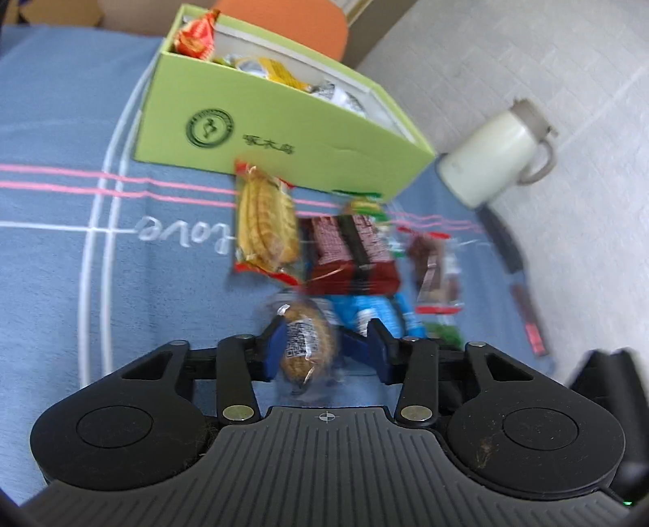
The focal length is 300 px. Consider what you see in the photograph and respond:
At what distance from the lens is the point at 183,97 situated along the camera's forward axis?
0.532 ft

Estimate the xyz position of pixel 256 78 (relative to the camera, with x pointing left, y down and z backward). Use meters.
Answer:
(0.050, -0.118, -0.171)

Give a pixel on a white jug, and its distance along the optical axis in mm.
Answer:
[495, 158], 515 mm

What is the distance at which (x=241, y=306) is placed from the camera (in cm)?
18.2

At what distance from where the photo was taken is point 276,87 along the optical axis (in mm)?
183

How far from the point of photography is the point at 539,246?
0.55 meters

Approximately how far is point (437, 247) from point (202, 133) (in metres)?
0.26

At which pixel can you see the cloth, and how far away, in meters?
[81,243], 0.134 meters

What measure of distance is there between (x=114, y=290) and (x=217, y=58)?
0.27 metres

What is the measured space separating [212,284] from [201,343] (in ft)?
0.13

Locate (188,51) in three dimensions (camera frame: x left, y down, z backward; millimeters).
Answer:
(118, -170, -187)

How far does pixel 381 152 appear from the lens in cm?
27.8

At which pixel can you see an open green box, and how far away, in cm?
[284,134], 22.2 cm

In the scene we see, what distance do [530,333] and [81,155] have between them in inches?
25.64

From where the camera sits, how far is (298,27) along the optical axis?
1.835 feet

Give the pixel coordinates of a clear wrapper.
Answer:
[306, 349]

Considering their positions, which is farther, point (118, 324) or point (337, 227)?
point (337, 227)

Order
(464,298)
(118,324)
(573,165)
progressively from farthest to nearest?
(573,165) > (464,298) > (118,324)

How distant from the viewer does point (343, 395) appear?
0.19 meters

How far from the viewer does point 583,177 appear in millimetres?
464

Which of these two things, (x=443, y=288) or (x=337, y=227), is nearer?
(x=337, y=227)
